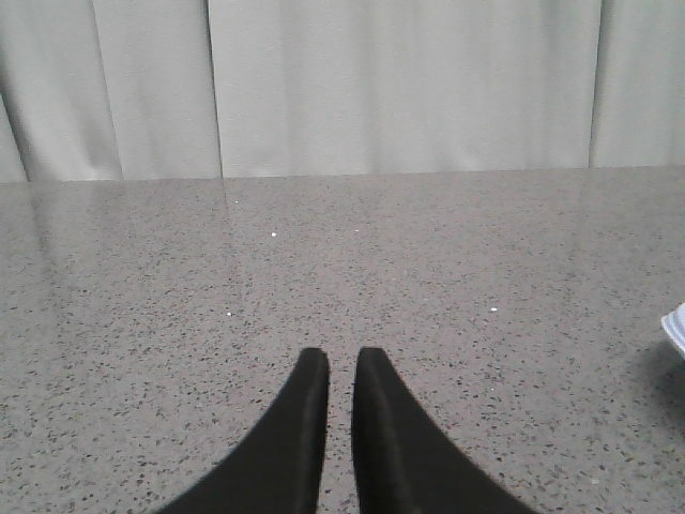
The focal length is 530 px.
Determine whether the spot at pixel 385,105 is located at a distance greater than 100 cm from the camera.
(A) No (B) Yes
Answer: A
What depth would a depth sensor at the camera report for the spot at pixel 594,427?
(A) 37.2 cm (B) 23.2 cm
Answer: B
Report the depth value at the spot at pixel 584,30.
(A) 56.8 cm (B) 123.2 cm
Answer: A
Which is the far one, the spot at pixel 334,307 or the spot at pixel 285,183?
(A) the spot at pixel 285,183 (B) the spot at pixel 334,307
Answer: A
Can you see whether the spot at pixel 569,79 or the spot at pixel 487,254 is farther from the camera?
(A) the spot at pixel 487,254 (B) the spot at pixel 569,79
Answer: B
